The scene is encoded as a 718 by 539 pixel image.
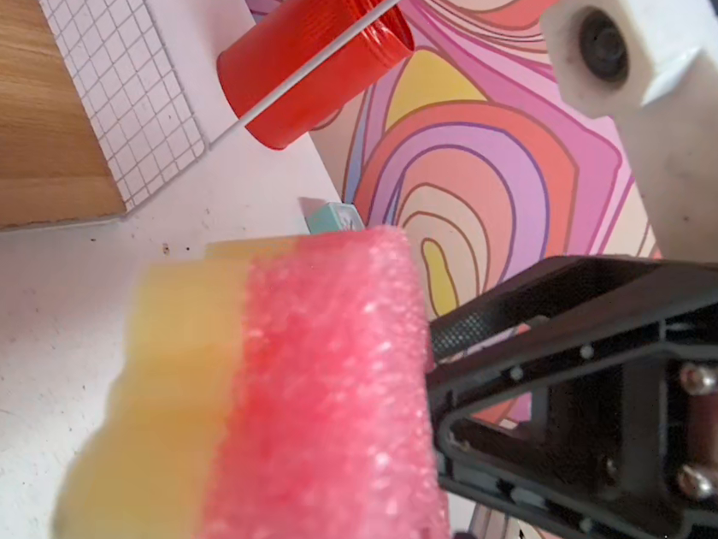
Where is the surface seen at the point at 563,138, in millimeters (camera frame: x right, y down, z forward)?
(203, -125, 606)

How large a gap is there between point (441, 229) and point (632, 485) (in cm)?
52.5

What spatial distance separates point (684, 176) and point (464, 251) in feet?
1.62

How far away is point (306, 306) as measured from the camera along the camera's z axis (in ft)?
0.27

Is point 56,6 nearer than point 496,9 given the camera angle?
Yes

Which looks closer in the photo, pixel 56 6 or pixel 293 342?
pixel 293 342

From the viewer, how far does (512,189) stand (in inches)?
24.85

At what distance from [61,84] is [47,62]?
0.01 meters

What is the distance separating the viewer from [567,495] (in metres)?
0.14

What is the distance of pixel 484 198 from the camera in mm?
643

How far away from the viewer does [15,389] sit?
231mm

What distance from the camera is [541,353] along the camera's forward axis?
0.14 m

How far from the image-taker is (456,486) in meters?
0.14

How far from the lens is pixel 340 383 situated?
0.08m

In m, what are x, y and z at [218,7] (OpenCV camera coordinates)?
(-0.147, -0.254, 0.569)

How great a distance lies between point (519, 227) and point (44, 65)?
0.48 m

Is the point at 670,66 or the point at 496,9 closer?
the point at 670,66

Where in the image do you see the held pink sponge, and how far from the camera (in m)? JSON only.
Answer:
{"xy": [309, 417], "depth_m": 0.074}
